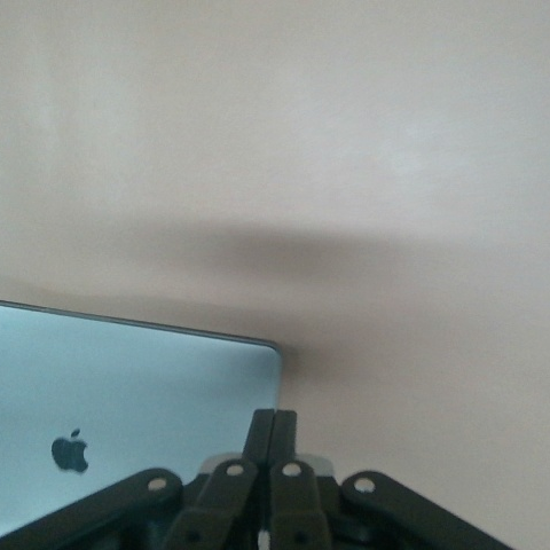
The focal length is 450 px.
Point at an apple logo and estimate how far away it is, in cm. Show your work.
Pixel: (68, 452)
Edges: (63, 438), (80, 472)
Apparent span = sqrt((80 - 63)^2 + (472 - 438)^2) = 38 px
Physical span ≈ 3.0 cm
Distance from the camera = focal length * physical span / apparent span = 450 * 3.0 / 38 = 35.5 cm
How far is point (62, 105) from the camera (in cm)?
30.2
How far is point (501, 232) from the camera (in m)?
0.292
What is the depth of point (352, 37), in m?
0.280
